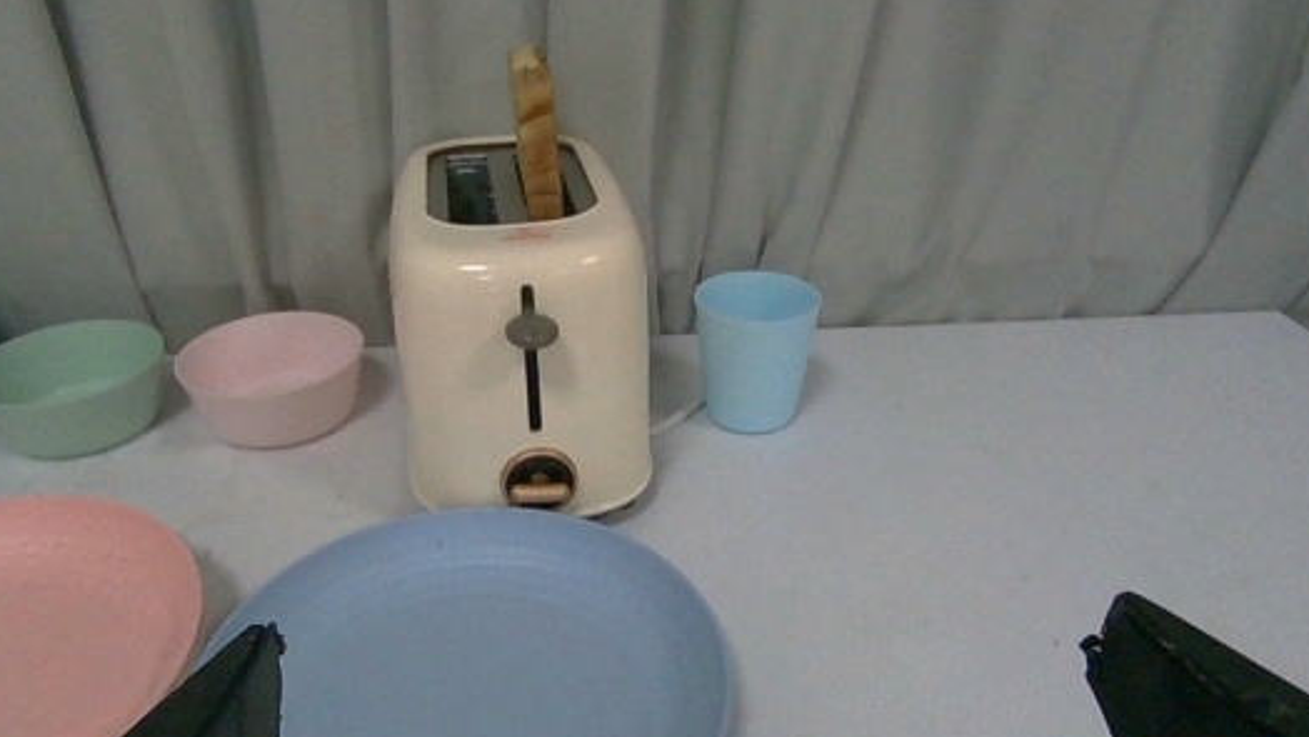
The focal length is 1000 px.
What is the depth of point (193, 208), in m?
0.668
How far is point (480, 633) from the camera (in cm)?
47.2
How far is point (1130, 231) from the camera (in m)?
0.712
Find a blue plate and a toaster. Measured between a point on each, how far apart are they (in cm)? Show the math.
Blue plate: at (508, 693), depth ≈ 43.8 cm
Toaster: at (520, 313), depth ≈ 46.8 cm
Offset in the image plane ≈ 17.0 cm
Depth offset = 46.8 − 43.8 = 3.0 cm
Total distance = √(offset in the image plane² + depth offset²) = √(17.0² + 3.0²) = 17.3 cm
